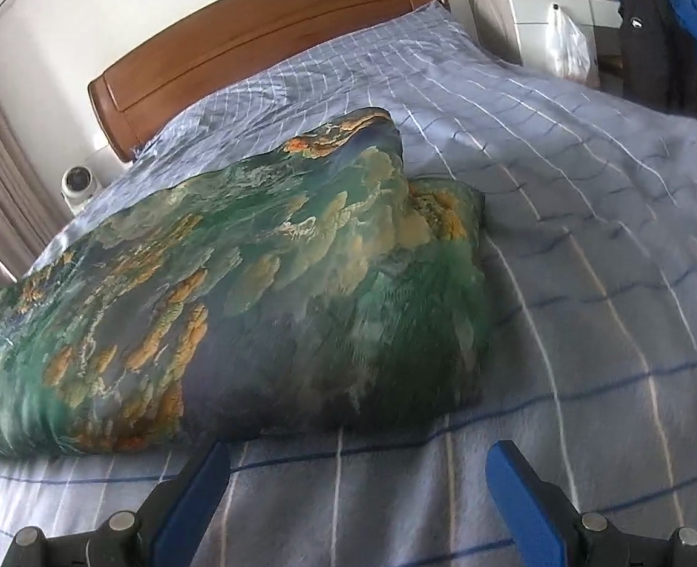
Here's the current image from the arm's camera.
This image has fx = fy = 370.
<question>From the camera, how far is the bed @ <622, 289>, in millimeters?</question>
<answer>164 mm</answer>
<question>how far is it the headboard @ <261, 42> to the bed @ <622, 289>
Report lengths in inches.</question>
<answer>71.6 in</answer>
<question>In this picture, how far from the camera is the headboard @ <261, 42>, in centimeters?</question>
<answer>145.9 cm</answer>
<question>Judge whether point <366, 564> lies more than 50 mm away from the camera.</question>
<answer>yep</answer>
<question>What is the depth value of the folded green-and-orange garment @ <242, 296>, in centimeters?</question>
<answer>15.6 cm</answer>
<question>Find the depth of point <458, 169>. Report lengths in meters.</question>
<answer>0.337 m</answer>
